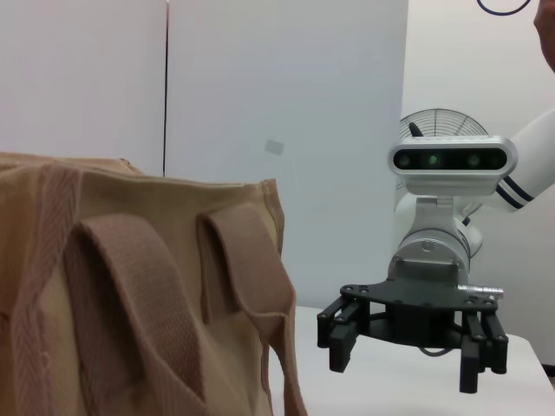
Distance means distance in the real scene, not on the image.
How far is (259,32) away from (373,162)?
28.5cm

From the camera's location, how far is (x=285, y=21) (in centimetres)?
85.3

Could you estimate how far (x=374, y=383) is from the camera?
1.928ft

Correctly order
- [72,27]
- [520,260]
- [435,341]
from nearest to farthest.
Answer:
[435,341] < [72,27] < [520,260]

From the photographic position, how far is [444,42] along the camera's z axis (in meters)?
2.281

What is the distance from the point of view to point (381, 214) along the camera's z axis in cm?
82.1

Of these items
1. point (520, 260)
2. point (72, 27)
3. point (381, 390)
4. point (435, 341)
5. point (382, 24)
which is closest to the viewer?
point (435, 341)

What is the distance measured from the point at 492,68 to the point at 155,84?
1789mm

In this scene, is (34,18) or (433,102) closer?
(34,18)

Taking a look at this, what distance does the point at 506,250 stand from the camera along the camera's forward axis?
223.7 cm

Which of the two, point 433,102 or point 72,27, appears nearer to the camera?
point 72,27

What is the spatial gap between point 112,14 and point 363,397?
2.028ft

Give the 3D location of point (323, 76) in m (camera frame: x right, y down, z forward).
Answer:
(0.081, -0.212, 0.837)

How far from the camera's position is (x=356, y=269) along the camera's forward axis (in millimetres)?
837

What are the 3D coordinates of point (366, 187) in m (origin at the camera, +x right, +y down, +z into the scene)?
(0.148, -0.036, 0.825)

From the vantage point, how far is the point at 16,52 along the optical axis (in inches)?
23.47

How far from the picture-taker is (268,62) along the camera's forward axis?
0.868 metres

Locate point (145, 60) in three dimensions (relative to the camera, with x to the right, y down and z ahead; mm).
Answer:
(-205, -244, 864)

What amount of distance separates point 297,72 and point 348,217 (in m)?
0.248

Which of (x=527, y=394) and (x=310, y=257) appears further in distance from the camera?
(x=310, y=257)

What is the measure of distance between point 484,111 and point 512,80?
16.4 centimetres

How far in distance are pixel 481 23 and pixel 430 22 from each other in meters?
0.207

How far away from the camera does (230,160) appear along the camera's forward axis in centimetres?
90.3
